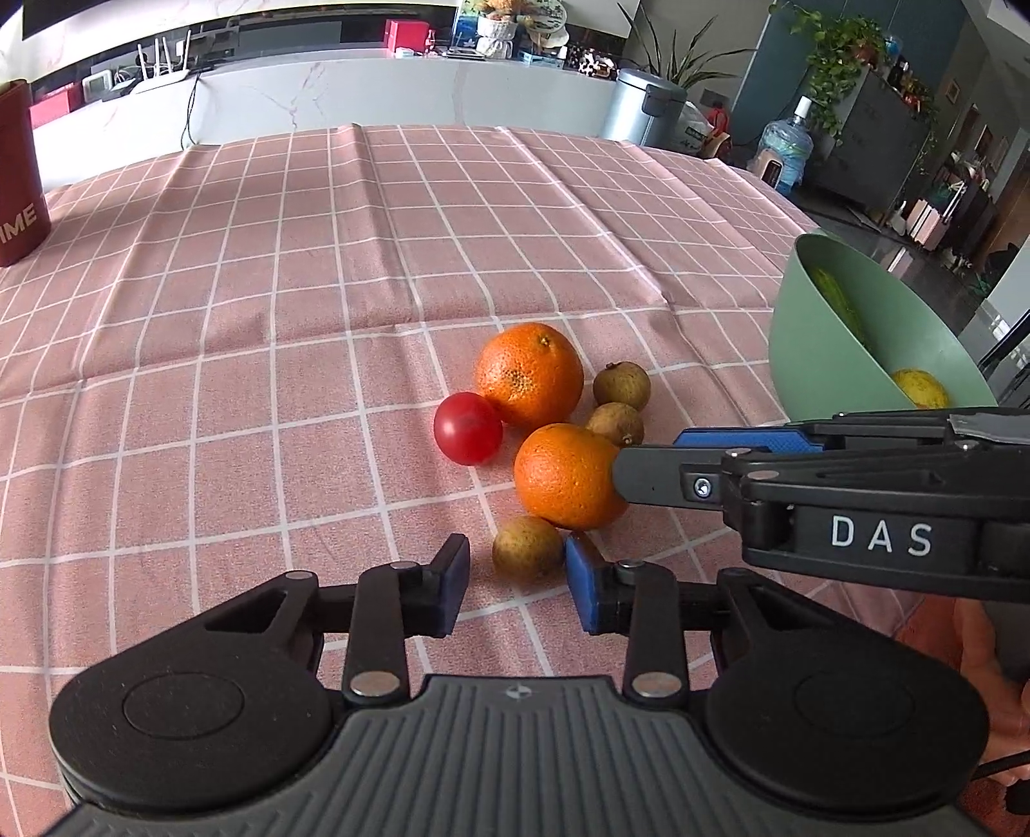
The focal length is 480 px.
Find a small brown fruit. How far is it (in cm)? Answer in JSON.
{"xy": [624, 382], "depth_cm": 21.0}
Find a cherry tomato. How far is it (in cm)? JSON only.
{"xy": [467, 425], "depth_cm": 18.0}
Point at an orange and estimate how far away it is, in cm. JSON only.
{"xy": [527, 370], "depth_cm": 18.8}
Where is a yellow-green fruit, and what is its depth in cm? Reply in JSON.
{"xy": [924, 391], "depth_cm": 22.0}
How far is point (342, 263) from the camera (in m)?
0.258
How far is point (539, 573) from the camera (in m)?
0.156
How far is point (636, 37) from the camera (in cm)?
148.7
